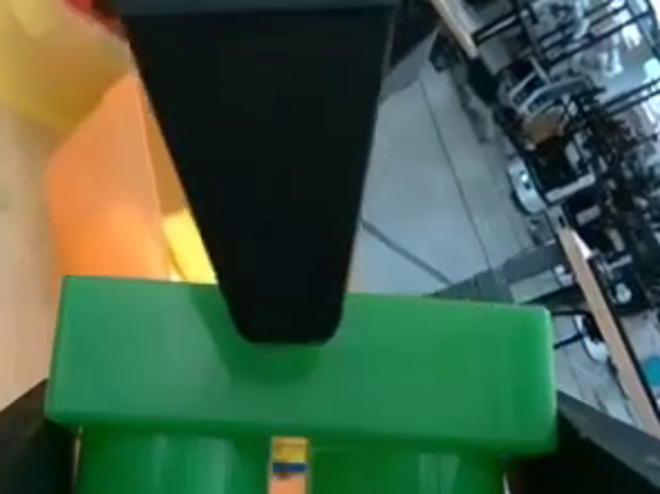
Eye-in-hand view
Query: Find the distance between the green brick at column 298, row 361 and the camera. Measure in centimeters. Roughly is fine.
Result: About 9cm from the camera.
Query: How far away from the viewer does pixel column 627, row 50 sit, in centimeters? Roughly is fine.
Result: I'd say 509cm.
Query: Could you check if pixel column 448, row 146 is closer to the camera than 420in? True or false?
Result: true
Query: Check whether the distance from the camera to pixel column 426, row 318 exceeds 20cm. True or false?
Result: false
